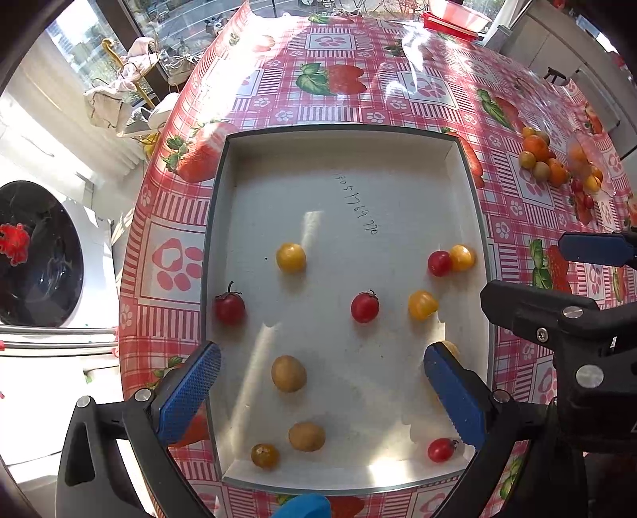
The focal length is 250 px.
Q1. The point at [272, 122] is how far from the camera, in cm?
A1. 23 cm

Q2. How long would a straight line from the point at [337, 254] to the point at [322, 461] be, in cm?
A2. 18 cm

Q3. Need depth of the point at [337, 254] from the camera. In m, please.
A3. 0.19 m

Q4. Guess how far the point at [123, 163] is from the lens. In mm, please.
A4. 801 mm

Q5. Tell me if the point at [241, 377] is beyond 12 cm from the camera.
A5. yes

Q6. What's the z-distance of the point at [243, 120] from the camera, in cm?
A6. 23 cm

